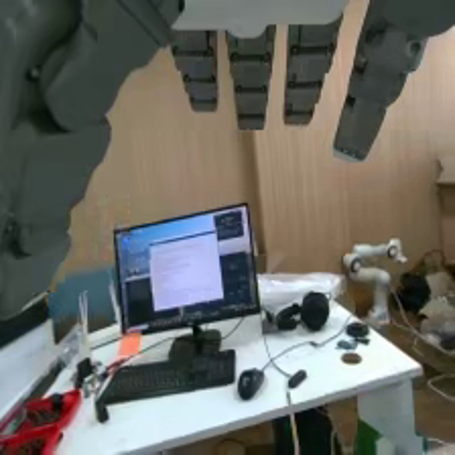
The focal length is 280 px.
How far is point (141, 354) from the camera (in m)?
1.12
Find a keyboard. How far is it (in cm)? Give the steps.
Location: (208, 370)
Edges: (108, 387), (235, 366)
Apparent span = √((235 - 108)² + (387 - 366)²) = 129 px
Real span ≈ 43.3 cm
Depth = focal length · real span / apparent span = 280 · 43.3 / 129 = 94.0 cm
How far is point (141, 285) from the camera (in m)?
1.09
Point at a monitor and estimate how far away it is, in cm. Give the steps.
Location: (191, 271)
Edges: (118, 289), (255, 274)
Apparent span = √((255 - 118)² + (289 - 274)²) = 138 px
Real span ≈ 54.0 cm
Depth = focal length · real span / apparent span = 280 · 54.0 / 138 = 109.6 cm
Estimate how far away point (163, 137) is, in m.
2.78
